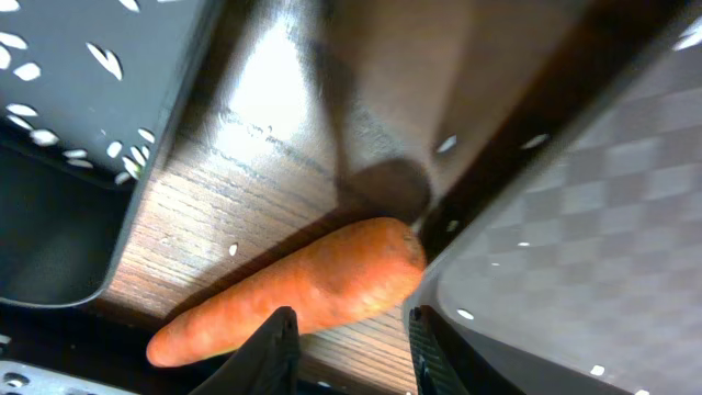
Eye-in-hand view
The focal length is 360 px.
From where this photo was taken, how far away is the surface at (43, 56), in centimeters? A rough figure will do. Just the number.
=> 9
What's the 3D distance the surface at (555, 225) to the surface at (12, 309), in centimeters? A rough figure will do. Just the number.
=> 22
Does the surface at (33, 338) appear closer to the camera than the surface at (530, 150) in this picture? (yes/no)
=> No
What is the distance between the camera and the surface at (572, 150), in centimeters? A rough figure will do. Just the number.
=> 10
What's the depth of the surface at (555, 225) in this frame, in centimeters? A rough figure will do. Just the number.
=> 12
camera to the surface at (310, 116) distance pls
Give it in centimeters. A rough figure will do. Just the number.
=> 10
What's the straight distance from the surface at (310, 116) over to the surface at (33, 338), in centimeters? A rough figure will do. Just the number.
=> 15
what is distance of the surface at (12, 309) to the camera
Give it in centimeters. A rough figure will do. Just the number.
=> 15
